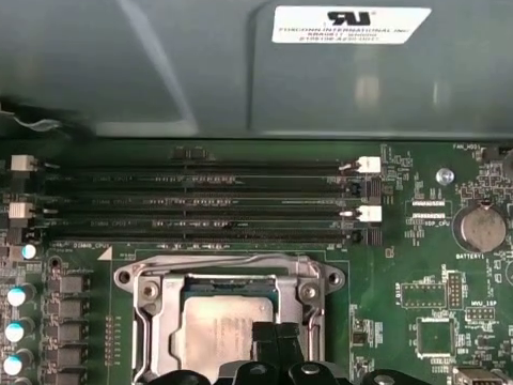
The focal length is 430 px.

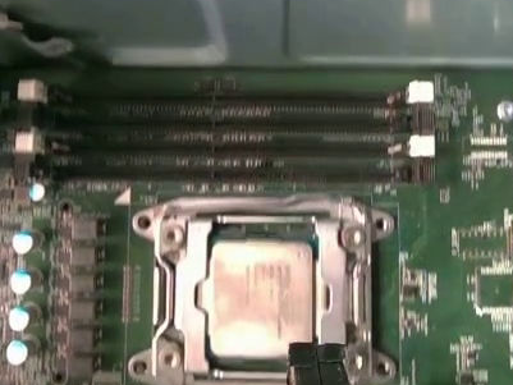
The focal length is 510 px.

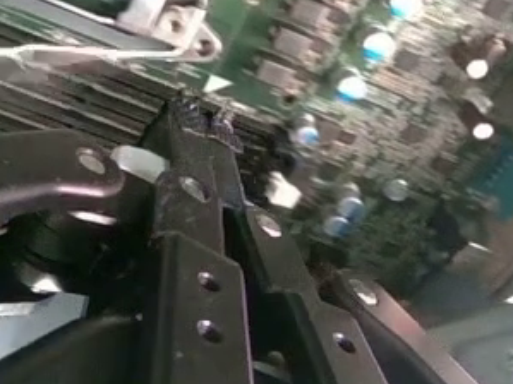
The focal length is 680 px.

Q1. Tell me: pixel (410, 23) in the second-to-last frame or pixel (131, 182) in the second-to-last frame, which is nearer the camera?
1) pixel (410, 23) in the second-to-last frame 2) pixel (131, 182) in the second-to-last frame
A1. 1)

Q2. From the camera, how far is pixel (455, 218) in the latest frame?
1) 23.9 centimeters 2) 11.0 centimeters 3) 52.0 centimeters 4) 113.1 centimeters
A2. 1)

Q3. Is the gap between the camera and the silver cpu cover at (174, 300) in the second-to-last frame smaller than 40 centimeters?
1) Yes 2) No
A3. 1)

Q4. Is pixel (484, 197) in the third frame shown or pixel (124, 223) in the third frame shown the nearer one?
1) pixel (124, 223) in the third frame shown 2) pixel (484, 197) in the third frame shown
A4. 1)

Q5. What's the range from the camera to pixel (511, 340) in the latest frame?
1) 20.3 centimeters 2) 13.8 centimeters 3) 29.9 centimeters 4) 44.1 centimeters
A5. 1)

